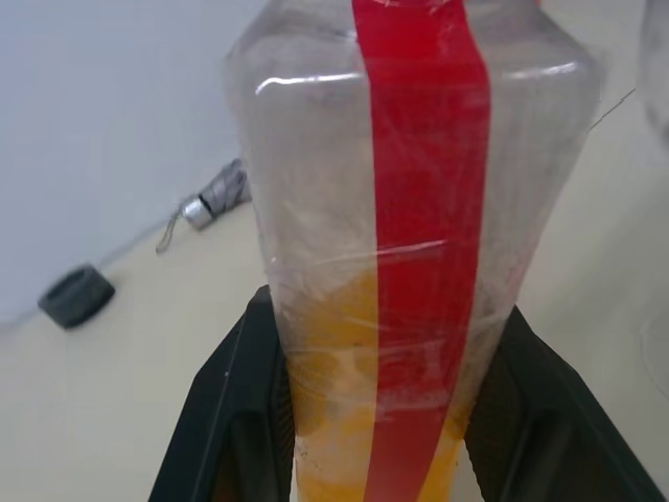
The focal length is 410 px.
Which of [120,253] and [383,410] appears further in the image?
[120,253]

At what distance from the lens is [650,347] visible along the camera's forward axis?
0.17 metres

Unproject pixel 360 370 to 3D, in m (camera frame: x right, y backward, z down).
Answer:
(0.004, -0.062, 0.018)

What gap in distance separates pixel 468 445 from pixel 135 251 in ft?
1.63

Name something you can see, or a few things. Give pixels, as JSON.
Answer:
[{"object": "red label strip", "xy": [425, 210]}]

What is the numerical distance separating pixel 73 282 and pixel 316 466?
1.416 feet

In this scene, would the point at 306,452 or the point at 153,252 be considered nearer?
the point at 306,452

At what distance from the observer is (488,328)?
0.06m

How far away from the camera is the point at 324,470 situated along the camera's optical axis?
74 millimetres

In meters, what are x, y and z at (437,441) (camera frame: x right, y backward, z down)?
(0.017, -0.069, 0.032)

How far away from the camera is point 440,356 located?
61mm

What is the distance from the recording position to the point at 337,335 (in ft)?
0.20

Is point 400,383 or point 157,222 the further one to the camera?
point 157,222

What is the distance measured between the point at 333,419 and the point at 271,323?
0.061ft

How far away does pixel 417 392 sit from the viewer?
2.49 inches

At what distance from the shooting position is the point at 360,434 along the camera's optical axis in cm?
6.8

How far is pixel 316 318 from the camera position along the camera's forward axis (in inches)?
2.38
